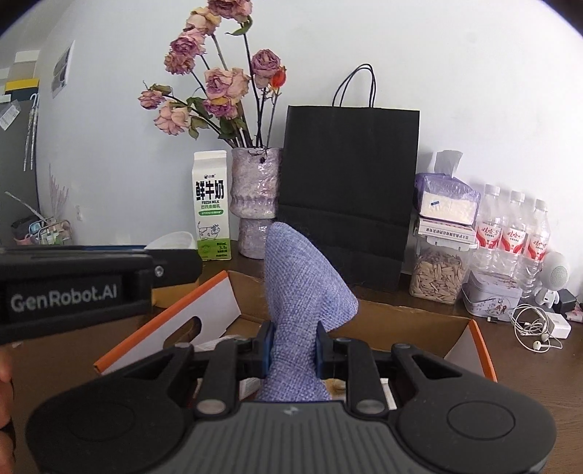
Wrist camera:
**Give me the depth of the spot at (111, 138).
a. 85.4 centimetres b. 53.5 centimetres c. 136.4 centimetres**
a

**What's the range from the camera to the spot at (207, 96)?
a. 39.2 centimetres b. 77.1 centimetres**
a

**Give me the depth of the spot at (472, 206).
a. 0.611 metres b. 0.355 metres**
b

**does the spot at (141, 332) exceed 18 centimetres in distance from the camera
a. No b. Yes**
b

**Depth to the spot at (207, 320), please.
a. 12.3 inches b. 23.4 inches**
a

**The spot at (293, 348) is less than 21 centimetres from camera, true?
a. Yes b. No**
a

